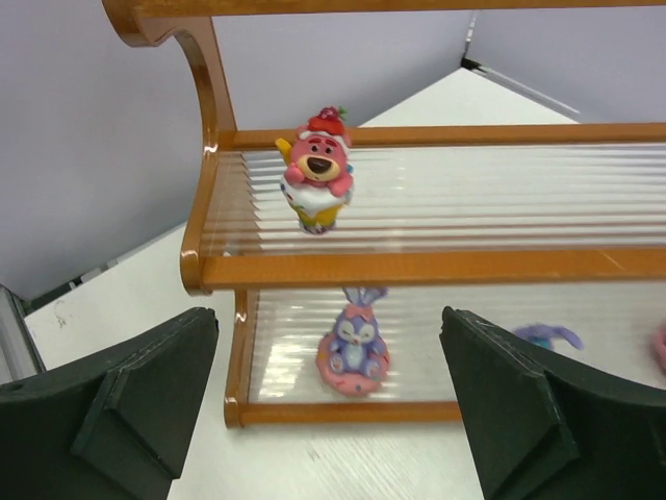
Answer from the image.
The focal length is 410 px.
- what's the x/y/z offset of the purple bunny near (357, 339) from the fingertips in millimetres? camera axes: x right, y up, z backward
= (24, -54, -180)
